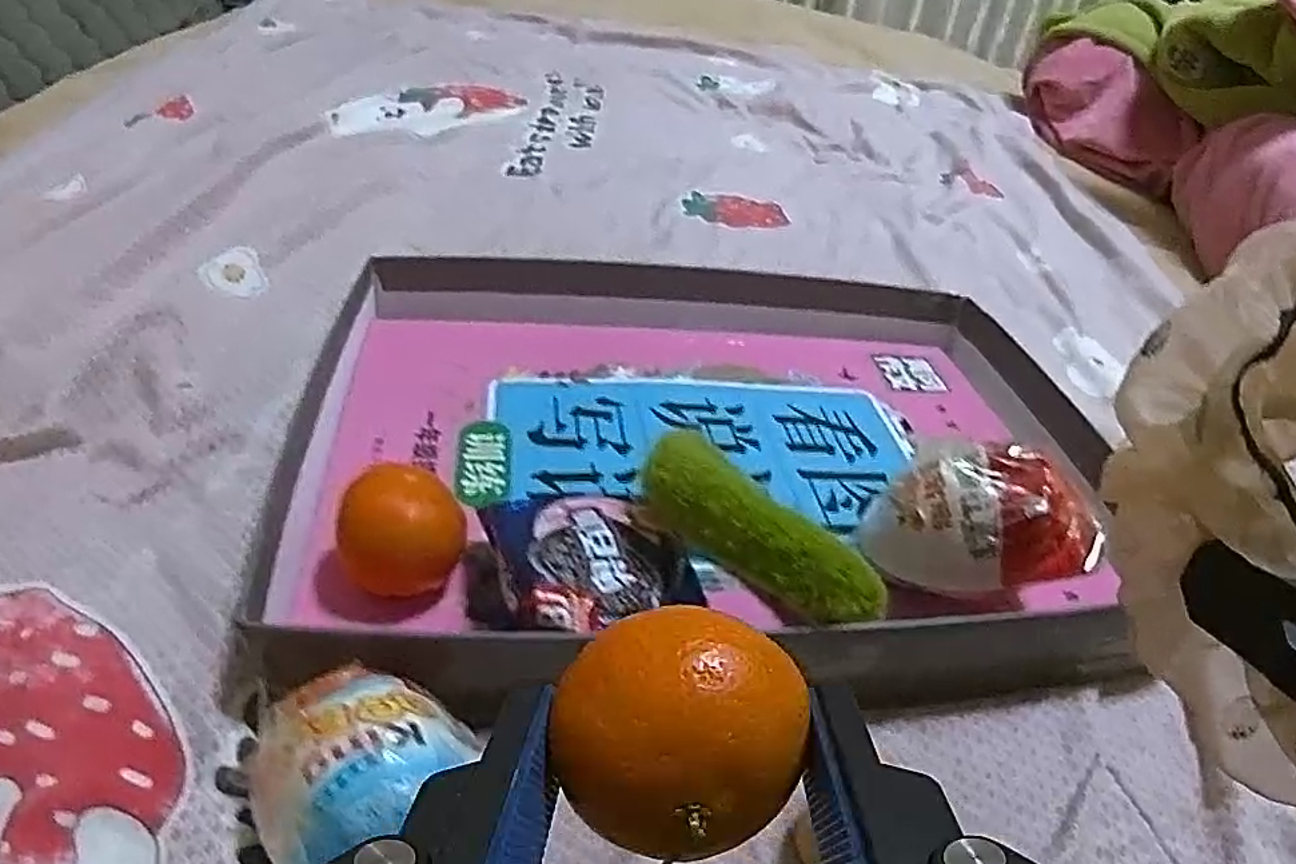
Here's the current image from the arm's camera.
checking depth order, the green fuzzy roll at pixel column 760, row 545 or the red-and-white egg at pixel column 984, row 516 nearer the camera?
The green fuzzy roll.

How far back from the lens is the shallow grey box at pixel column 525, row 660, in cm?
19.4 centimetres.

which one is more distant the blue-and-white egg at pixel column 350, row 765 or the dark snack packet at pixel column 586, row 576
The dark snack packet.

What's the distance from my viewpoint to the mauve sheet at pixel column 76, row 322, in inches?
11.9 inches.

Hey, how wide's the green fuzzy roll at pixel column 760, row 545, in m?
0.022 metres.

